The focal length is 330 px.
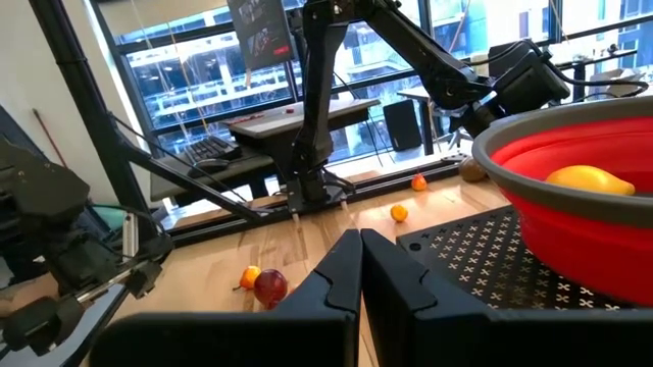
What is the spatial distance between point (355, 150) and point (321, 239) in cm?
297.4

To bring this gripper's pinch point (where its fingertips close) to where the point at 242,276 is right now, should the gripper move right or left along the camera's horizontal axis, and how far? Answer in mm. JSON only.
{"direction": "left", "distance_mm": 151}

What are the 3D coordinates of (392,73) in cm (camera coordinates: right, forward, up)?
(61.7, 354.6, 118.8)

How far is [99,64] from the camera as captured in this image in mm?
3037

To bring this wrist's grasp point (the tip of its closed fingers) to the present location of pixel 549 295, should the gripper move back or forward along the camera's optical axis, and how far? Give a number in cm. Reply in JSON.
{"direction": "forward", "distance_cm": 8.7}

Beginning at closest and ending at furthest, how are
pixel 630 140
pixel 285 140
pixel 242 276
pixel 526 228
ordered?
pixel 526 228
pixel 630 140
pixel 242 276
pixel 285 140

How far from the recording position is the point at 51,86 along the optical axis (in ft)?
9.400

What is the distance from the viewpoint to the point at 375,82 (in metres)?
3.564

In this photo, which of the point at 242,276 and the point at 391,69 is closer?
the point at 242,276

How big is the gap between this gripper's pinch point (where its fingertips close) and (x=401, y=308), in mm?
46

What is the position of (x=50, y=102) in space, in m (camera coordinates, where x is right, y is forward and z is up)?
(-2.533, 2.898, 0.728)

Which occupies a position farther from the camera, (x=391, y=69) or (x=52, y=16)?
(x=391, y=69)

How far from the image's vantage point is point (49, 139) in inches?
117.06

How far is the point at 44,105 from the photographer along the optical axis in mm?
2898

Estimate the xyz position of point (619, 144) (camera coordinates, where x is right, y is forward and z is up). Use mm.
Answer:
(225, 258, 32)

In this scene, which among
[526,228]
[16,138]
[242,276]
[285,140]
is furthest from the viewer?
[16,138]

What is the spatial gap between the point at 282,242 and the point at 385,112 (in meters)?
3.065

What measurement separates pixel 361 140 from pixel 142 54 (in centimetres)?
239.1

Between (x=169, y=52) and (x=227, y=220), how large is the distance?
3.273 m

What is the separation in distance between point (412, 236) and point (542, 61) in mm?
322

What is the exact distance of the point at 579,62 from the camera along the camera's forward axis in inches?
101.26

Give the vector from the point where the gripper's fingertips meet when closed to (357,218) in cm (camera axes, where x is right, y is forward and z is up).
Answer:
(3.4, 53.8, -4.9)

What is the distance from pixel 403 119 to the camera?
3498 mm

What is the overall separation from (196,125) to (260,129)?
283.2 cm

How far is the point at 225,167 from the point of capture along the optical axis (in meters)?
1.005

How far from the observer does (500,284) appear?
21.2cm

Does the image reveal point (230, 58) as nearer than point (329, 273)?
No
